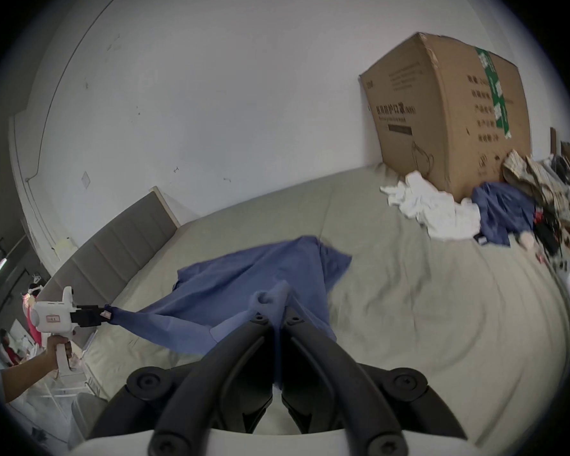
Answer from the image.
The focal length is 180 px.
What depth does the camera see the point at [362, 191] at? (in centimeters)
Maybe 71.9 cm.

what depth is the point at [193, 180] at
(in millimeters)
Approximately 1131 mm.

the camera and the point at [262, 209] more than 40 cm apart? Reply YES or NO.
YES

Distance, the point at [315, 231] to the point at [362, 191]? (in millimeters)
About 305 mm, straight-line.

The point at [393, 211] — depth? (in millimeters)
Somewhere near 530 mm.

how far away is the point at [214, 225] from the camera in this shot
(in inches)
Approximately 40.5 in.

